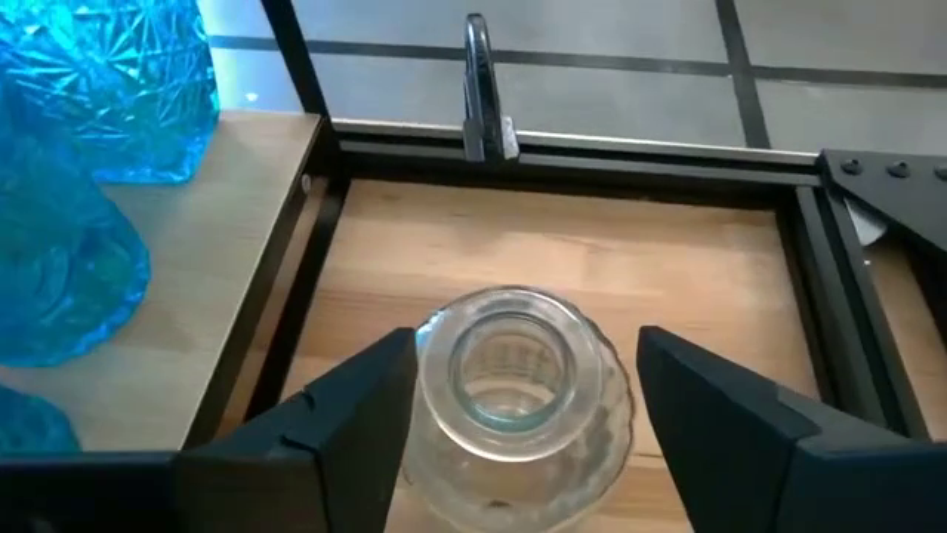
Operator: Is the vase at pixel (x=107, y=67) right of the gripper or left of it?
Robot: Left
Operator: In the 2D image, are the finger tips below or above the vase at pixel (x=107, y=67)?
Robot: Below
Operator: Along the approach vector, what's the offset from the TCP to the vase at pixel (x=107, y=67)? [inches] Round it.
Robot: ~3 inches
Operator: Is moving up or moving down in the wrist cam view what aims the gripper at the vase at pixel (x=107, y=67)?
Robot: Up
